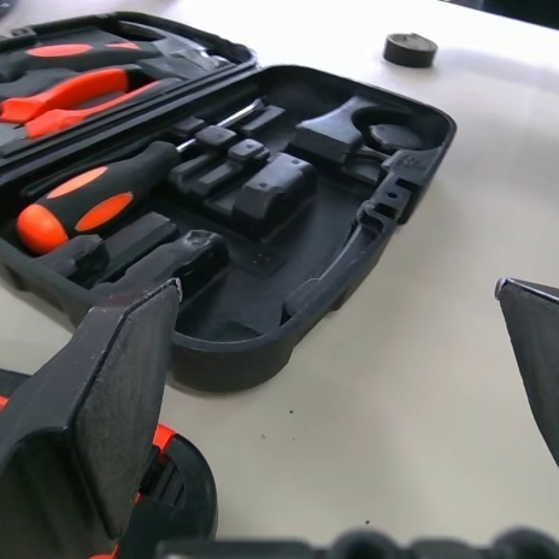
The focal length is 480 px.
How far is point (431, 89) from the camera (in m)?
0.404
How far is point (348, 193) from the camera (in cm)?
25.7
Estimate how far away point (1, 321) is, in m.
0.174
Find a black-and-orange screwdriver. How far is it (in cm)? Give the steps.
Position in the image: (98, 196)
Edges: (97, 168), (120, 214)
Span in the image = √((120 − 97)² + (214 − 168)²) = 51 px
Physical span ≈ 2.3 cm
Depth = focal length × physical span / span in the image = 480 × 2.3 / 51 = 21.6 cm
